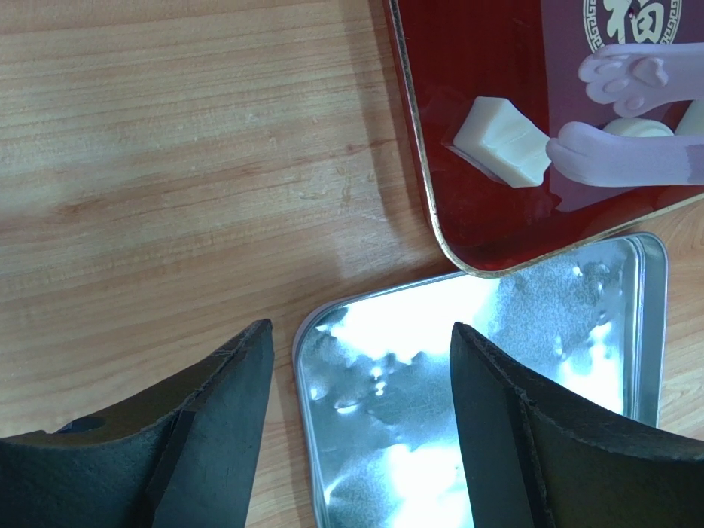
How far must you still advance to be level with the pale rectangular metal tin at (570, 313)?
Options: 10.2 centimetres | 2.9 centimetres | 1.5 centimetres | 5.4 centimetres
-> 5.4 centimetres
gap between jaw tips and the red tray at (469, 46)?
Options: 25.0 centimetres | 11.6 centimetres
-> 11.6 centimetres
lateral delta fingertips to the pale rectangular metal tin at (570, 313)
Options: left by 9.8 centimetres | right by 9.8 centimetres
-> right by 9.8 centimetres
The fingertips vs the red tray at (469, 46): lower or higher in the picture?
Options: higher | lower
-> lower
